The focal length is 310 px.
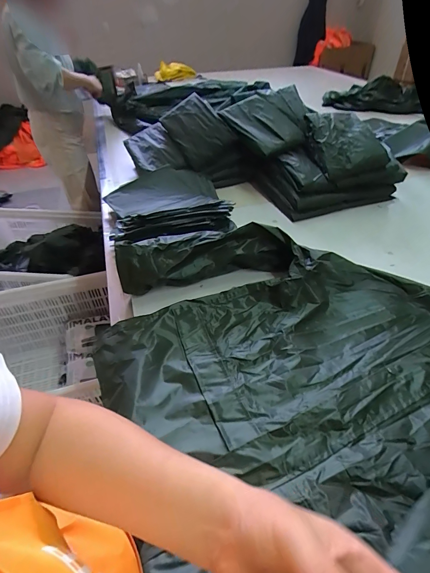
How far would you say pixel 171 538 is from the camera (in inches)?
8.69

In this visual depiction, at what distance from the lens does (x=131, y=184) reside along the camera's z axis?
3.499 ft

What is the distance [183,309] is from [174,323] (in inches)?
1.56

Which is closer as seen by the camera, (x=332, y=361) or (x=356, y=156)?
(x=332, y=361)

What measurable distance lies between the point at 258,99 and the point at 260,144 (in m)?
0.261

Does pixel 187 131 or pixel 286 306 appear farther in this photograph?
pixel 187 131

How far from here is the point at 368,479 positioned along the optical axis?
0.429 meters

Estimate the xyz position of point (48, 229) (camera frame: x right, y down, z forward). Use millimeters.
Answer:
(-1013, -348, 1888)

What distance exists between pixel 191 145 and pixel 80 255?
2.420ft

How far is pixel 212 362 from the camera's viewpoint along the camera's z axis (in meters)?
0.574

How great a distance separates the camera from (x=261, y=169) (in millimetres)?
1085

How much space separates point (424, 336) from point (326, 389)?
248mm

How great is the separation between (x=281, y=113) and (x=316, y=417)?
1.076m

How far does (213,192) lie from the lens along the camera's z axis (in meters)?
1.038

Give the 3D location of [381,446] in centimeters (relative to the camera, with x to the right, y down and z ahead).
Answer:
(24.6, 23.7, 46.0)

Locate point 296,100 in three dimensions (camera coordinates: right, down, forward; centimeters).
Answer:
(31.8, -72.3, 120.8)

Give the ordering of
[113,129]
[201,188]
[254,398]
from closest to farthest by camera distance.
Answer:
[254,398], [201,188], [113,129]

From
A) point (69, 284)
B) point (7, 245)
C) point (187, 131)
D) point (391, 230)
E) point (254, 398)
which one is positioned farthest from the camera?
point (7, 245)

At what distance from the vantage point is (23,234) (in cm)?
189.6

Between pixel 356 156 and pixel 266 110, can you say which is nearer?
pixel 356 156

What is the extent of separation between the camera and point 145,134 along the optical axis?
1215 millimetres

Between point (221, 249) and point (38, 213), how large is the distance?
1547 mm

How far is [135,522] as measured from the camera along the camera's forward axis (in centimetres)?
23.5
